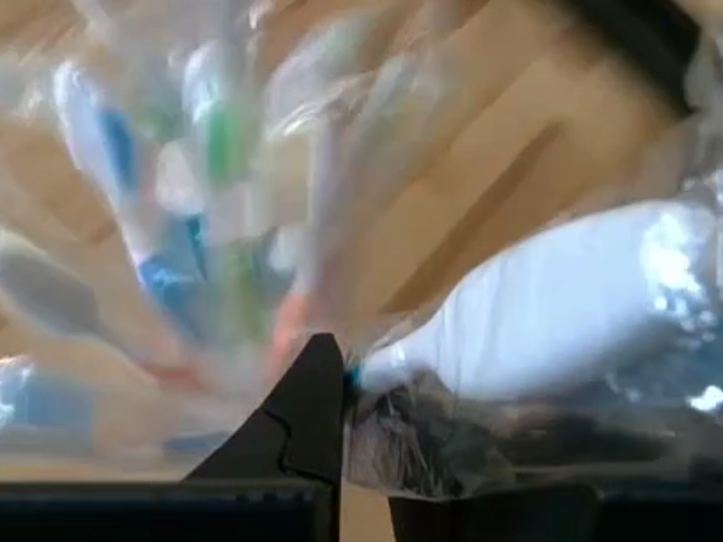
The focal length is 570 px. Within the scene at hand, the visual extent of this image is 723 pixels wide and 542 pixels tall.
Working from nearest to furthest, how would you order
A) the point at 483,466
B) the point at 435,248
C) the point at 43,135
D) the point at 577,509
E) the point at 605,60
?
the point at 577,509 < the point at 483,466 < the point at 43,135 < the point at 435,248 < the point at 605,60

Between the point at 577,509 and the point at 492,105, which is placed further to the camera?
the point at 492,105

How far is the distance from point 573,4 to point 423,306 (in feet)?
0.920

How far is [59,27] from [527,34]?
31.8 cm

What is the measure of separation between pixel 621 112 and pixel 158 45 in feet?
1.087

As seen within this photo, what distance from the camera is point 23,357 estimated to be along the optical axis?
0.243m

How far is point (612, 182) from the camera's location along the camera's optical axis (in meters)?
0.416

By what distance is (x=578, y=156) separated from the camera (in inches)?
16.19

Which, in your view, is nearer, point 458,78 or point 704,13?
point 458,78

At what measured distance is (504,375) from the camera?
2.90 inches

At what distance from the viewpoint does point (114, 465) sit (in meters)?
0.233

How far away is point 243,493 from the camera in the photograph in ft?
0.113

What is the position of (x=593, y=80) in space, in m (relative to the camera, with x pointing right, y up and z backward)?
(0.169, 0.141, -0.440)

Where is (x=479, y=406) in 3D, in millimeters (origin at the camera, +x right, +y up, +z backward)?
(15, -17, -75)

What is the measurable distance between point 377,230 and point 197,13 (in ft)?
0.542

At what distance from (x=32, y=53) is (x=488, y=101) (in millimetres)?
282

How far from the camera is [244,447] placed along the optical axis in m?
0.063

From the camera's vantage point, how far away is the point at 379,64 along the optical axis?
368mm

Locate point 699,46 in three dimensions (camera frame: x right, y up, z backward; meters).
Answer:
(0.256, 0.172, -0.464)

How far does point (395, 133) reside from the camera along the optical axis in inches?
14.07

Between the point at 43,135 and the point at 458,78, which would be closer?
the point at 43,135

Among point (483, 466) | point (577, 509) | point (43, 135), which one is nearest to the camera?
point (577, 509)

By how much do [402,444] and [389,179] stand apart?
0.284 meters
